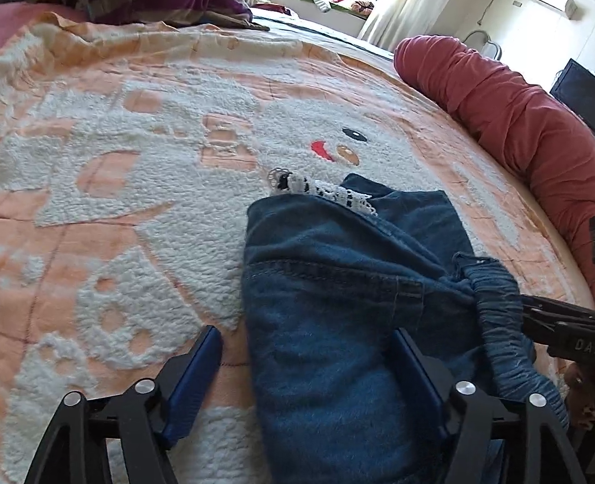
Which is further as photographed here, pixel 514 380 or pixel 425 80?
pixel 425 80

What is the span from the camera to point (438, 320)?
113 mm

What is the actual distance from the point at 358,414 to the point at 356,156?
249 mm

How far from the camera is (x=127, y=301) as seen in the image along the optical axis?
110 mm

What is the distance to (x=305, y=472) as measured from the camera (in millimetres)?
65

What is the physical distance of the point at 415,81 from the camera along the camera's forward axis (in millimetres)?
739

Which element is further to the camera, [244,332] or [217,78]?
[217,78]

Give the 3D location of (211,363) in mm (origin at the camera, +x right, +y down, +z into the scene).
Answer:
(-35, 47, 98)

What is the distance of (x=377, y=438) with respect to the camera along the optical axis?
74 millimetres

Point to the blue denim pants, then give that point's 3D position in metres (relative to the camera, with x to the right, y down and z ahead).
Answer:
(331, 325), at (0.013, 0.032, 0.104)

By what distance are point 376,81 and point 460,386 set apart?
69.0 centimetres

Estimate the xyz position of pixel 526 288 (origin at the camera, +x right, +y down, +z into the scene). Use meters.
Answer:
(0.266, 0.048, 0.237)

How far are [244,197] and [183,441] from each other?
14.9 cm

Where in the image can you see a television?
[591, 99]

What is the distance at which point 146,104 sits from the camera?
22.6 cm

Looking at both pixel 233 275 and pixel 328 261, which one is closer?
pixel 328 261

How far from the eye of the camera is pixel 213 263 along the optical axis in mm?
140

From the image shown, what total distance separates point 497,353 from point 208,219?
0.561 feet

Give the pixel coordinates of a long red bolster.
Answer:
(532, 136)

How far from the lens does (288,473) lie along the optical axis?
0.217 ft
